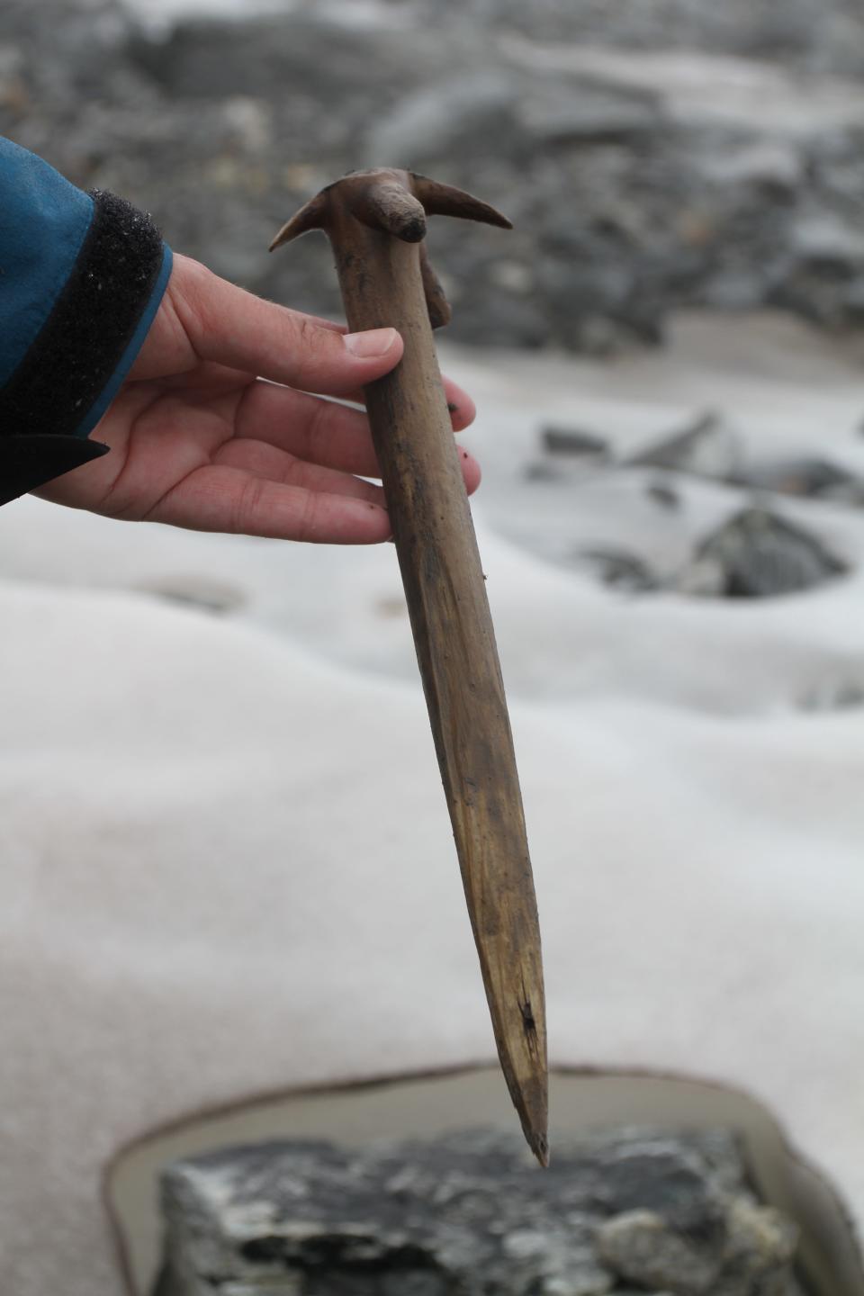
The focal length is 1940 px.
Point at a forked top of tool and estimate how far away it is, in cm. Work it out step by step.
Pixel: (394, 217)
Opposite edges: (306, 203), (510, 227)
Apparent size = √((510 - 306)² + (227 - 203)²) = 205 px
Physical size ≈ 9.3 cm
Depth = focal length × physical size / apparent size = 1940 × 9.3 / 205 = 88.0 cm
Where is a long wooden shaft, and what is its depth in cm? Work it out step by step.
Pixel: (451, 645)
Opposite edges: (347, 211), (542, 1157)
Apparent size = √((542 - 347)² + (1157 - 211)²) = 966 px
Physical size ≈ 40.5 cm
Depth = focal length × physical size / apparent size = 1940 × 40.5 / 966 = 81.3 cm
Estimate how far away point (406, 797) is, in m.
1.252
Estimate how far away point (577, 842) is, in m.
1.223
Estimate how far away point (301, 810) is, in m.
1.242
